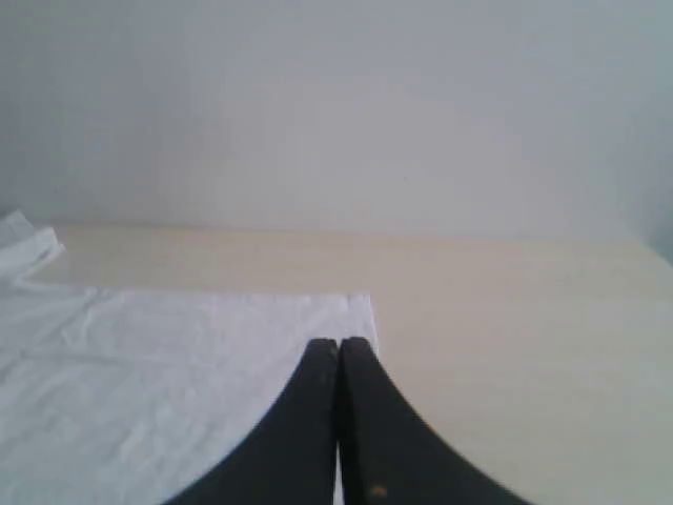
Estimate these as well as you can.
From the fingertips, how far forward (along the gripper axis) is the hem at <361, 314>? 0.378 metres more.
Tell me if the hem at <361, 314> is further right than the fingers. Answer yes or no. yes
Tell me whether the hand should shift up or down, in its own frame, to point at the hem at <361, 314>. The gripper should go down.
